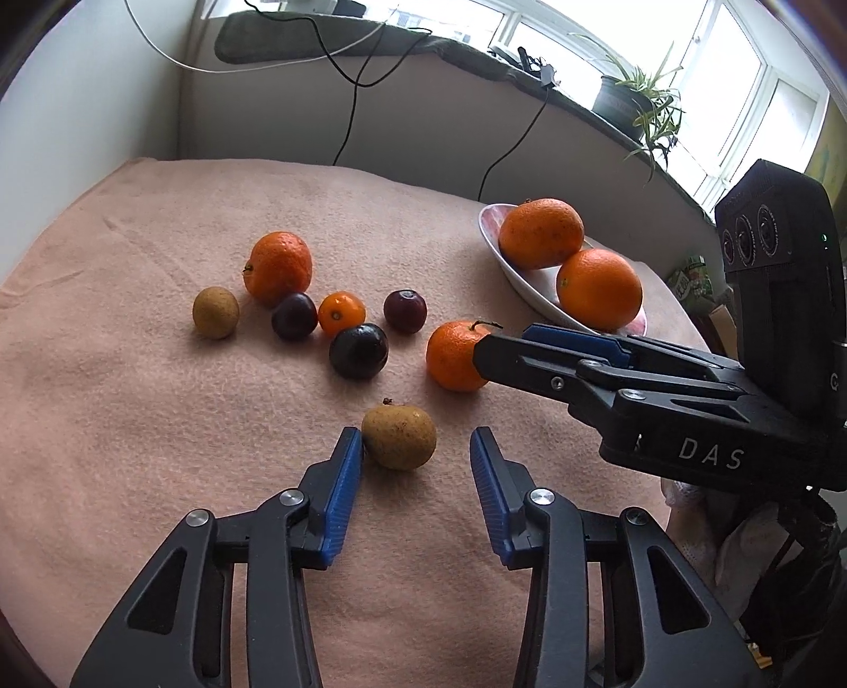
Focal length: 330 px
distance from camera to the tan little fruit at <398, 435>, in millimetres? I'd estimate 116 mm.
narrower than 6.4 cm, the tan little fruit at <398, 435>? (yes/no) yes
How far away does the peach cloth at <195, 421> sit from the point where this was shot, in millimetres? Depth: 111 mm.
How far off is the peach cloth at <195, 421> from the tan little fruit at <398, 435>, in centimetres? It's about 8.6 cm.
